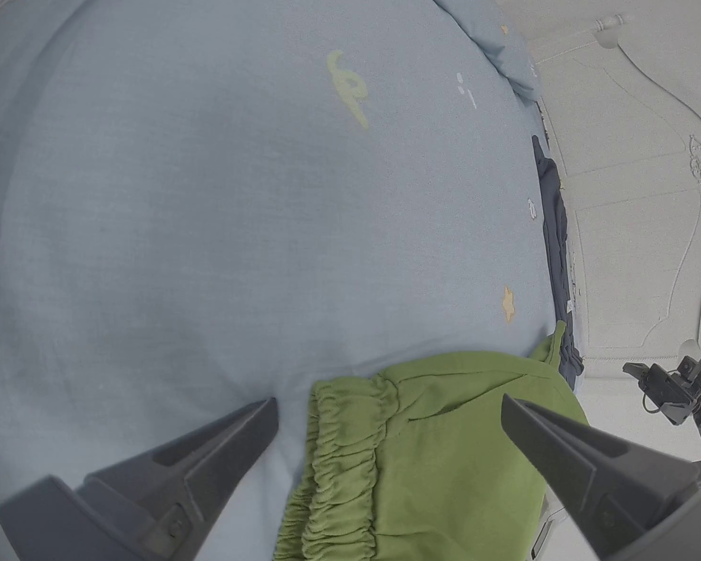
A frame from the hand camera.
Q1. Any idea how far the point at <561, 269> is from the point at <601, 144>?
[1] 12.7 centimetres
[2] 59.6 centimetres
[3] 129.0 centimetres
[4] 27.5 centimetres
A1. [2]

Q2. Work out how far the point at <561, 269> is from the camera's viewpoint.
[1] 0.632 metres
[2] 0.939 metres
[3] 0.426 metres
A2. [3]

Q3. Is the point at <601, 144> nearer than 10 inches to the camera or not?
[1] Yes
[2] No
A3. [2]

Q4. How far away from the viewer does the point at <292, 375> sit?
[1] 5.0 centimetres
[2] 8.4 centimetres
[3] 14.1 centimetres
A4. [2]

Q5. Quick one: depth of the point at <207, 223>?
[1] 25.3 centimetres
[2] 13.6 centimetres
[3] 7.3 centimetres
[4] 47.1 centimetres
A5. [3]

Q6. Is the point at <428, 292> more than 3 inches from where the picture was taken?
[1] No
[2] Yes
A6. [2]

